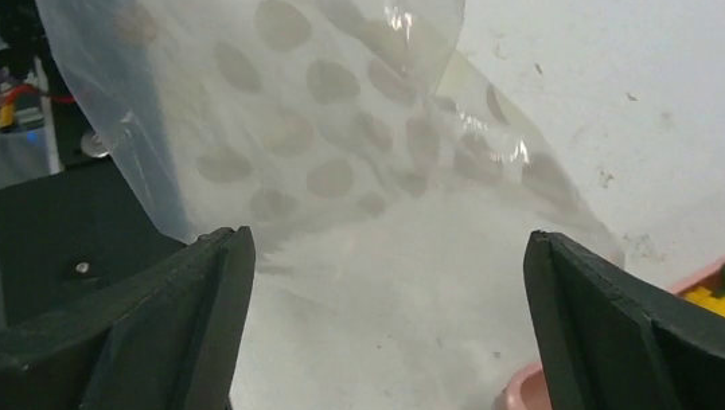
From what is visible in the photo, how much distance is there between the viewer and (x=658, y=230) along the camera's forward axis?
1.591ft

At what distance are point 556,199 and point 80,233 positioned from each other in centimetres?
38.7

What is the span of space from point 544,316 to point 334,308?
0.330 metres

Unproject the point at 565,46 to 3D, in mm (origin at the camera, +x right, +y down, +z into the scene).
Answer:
(202, -158, 559)

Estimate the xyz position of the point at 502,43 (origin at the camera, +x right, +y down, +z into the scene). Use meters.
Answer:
(0.138, -0.159, 0.557)

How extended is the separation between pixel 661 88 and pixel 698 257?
0.172 metres

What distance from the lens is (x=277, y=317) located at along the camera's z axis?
1.473ft

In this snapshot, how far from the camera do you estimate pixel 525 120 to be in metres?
0.523

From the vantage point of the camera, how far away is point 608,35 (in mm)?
566

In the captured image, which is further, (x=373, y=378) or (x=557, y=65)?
(x=557, y=65)

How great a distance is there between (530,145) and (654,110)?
13.4 centimetres

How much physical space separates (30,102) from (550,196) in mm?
454

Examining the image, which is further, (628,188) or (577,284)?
(628,188)

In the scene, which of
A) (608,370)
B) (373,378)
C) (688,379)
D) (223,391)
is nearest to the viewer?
(688,379)

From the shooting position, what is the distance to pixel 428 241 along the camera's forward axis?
476mm

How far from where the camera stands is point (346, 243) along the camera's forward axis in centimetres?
47.2

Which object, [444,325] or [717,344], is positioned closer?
[717,344]

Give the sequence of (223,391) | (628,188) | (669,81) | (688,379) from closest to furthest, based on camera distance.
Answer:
1. (688,379)
2. (223,391)
3. (628,188)
4. (669,81)

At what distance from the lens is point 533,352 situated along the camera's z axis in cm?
44.3

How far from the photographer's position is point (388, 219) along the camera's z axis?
1.573 feet

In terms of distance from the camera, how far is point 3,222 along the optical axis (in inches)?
18.49

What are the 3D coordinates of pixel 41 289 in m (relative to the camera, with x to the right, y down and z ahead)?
(-0.237, 0.062, 0.449)
